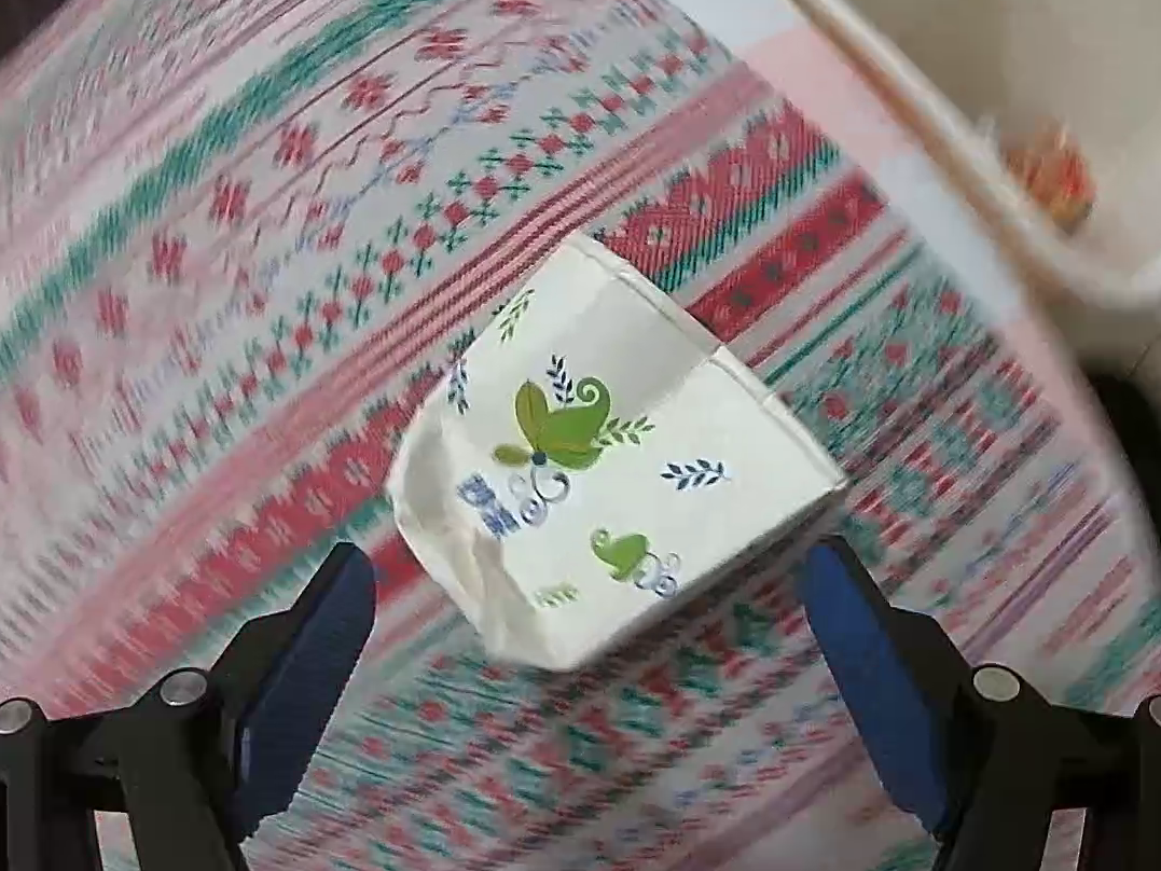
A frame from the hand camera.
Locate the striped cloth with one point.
column 195, row 272
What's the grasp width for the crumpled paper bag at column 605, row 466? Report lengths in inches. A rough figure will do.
3
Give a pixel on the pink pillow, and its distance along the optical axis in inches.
no pink pillow in this image
